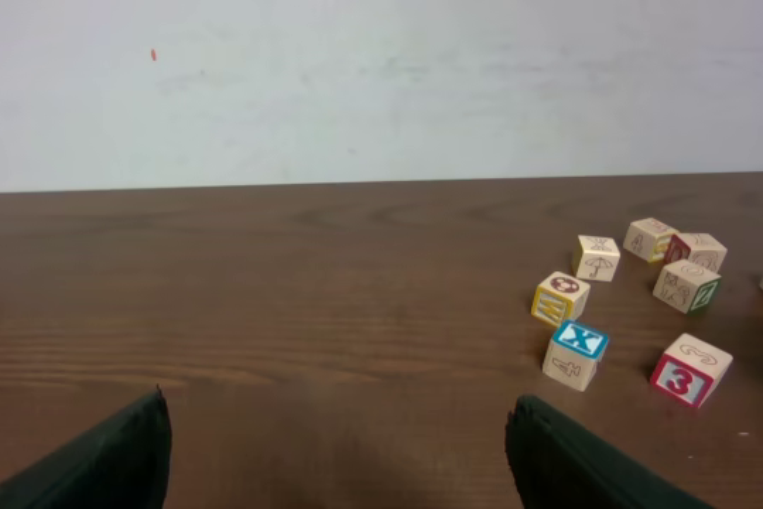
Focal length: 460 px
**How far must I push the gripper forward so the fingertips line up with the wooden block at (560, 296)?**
Roughly 226 millimetres.

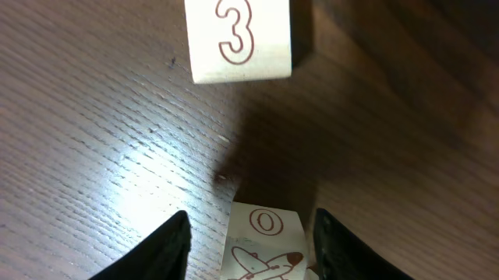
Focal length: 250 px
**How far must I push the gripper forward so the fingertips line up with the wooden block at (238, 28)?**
Roughly 8 millimetres.

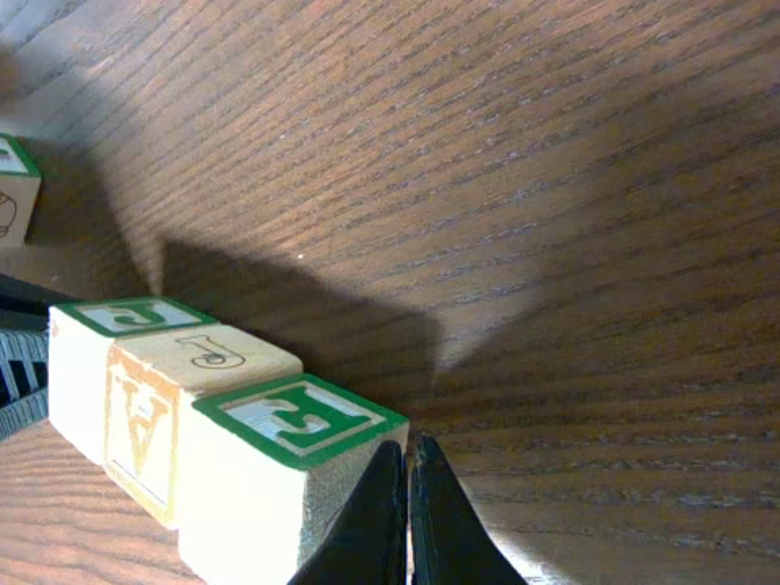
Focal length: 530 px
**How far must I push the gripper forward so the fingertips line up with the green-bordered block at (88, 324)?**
Roughly 30 millimetres.

